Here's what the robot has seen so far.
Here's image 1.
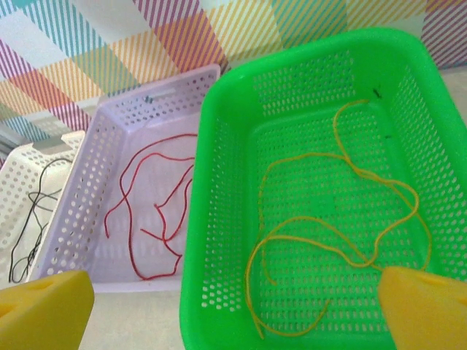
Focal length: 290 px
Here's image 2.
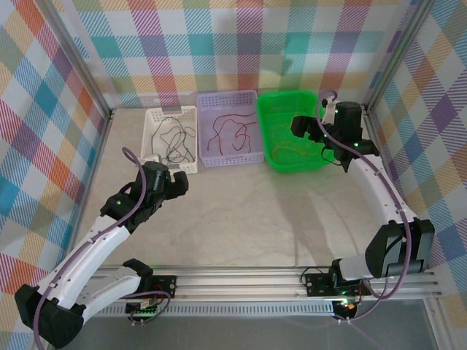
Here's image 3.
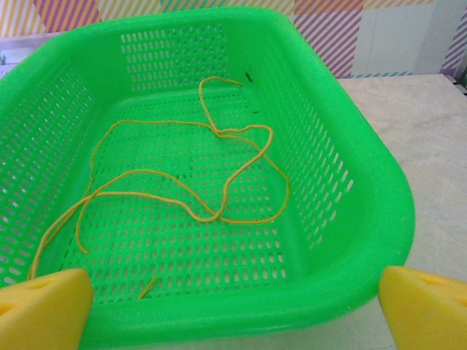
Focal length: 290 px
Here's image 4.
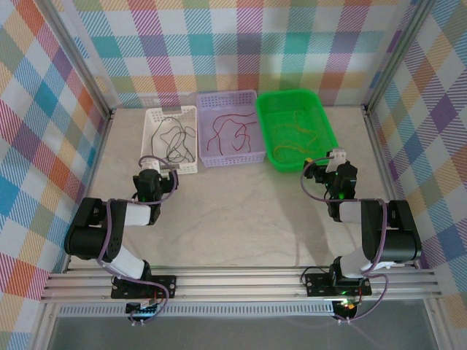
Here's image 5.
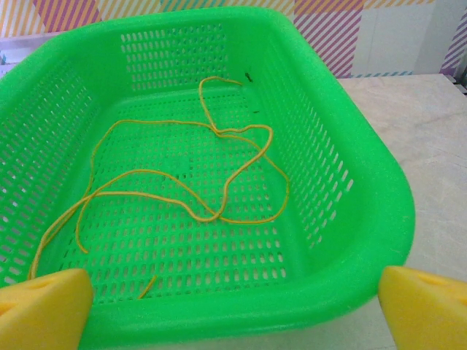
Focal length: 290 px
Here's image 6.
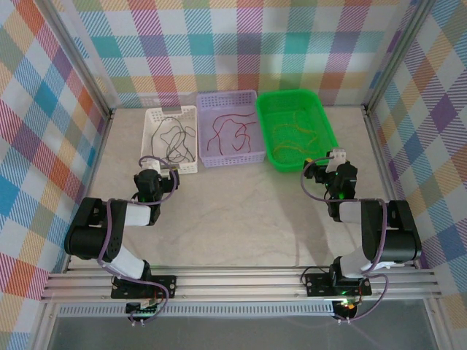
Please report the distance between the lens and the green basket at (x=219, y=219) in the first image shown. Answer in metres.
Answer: 0.333 m
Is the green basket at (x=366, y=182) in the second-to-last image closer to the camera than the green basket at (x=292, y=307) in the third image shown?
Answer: No
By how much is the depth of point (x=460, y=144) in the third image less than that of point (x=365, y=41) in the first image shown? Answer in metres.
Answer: 0.062 m
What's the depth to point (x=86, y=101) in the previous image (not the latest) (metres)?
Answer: 0.333 m
